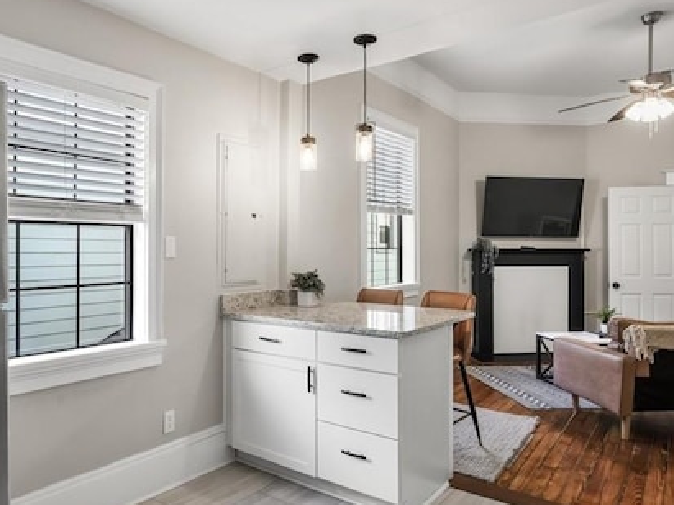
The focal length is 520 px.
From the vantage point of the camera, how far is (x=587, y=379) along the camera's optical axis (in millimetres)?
3840

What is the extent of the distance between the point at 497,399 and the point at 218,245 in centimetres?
279

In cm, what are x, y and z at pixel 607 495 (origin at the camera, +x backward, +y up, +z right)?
(-282, -124, 136)

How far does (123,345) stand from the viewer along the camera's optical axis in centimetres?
256

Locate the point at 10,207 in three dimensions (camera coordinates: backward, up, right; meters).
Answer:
(-2.05, 0.19, -1.36)

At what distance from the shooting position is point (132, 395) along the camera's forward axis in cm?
258

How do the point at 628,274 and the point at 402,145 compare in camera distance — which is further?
the point at 628,274

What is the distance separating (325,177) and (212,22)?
4.87ft

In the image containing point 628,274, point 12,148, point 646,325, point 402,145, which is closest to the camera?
point 12,148

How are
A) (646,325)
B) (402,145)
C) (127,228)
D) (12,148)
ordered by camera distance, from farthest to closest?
(402,145) → (646,325) → (127,228) → (12,148)

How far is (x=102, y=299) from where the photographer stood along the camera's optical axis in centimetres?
256

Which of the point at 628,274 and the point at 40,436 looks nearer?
the point at 40,436

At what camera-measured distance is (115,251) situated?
8.63 ft

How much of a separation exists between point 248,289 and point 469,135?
3943 mm

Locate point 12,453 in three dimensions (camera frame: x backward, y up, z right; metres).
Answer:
(-2.09, -0.85, -1.37)

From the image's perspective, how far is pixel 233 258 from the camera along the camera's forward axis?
317 cm

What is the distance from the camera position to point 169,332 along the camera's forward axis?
278cm

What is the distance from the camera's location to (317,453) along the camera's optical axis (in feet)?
8.82

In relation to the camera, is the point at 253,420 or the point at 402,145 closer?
the point at 253,420

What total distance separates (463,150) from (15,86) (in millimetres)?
5005

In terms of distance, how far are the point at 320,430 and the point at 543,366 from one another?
3711 mm

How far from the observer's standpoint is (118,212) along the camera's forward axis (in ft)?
8.22

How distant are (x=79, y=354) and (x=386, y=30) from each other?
2.30 metres
